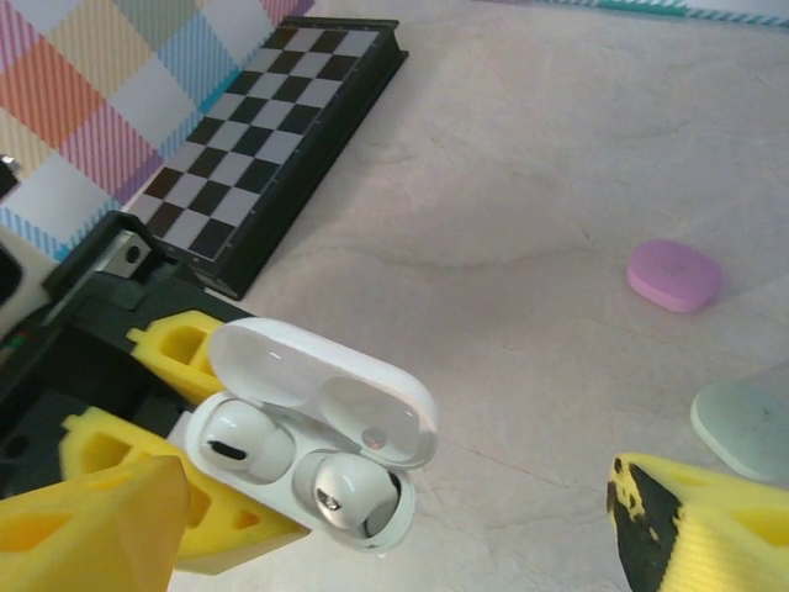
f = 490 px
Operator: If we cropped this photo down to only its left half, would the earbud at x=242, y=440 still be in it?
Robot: Yes
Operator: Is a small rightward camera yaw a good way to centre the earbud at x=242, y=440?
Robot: No
